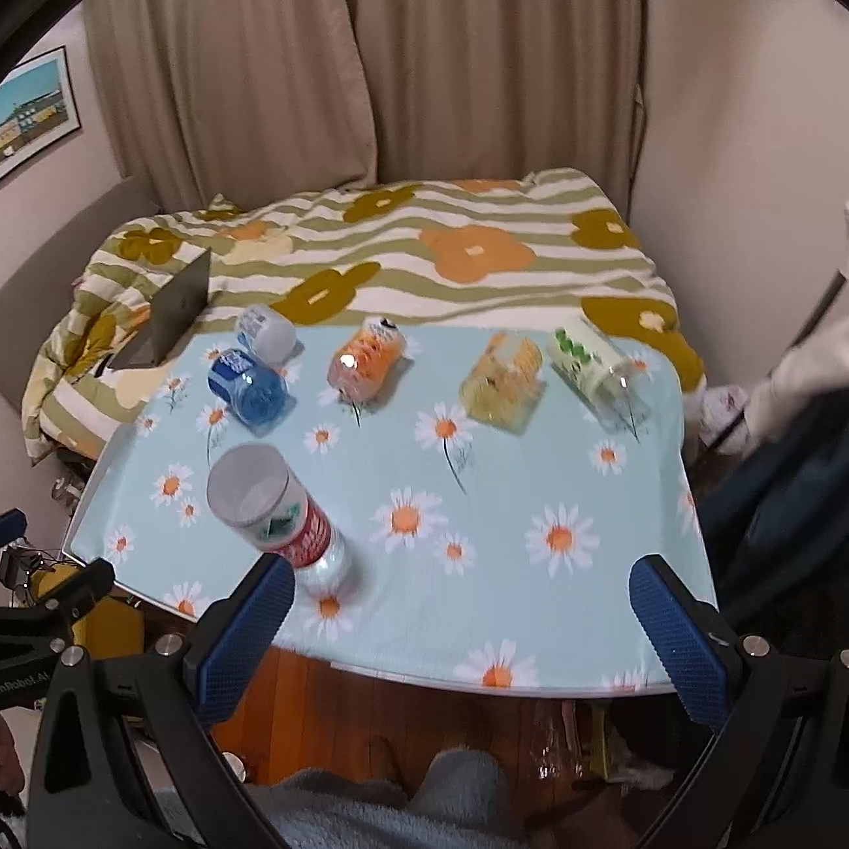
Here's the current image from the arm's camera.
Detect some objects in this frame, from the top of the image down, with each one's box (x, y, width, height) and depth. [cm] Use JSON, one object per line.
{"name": "striped floral blanket", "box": [22, 169, 682, 293], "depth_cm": 91.8}
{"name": "laptop", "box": [108, 250, 103, 120], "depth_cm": 77.9}
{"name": "clear plastic bottle", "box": [236, 304, 60, 63], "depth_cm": 43.8}
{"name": "clear plastic bottle", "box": [327, 317, 79, 87], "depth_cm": 38.4}
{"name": "clear plastic bottle", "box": [547, 319, 96, 113], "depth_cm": 36.3}
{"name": "yellow container", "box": [458, 332, 85, 102], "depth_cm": 35.9}
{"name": "blue plastic bottle", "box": [208, 348, 79, 85], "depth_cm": 38.7}
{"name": "clear plastic bottle", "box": [206, 442, 145, 156], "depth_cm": 22.9}

